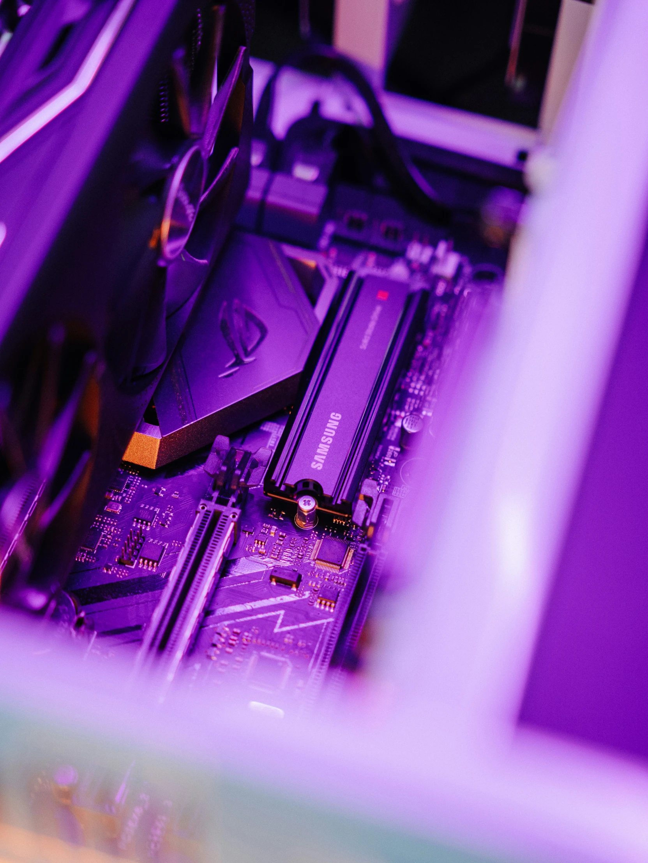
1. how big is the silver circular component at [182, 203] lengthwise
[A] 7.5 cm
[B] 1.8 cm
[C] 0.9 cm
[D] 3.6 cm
[D] 3.6 cm
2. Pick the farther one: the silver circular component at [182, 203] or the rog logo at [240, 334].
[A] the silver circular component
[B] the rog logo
[B] the rog logo
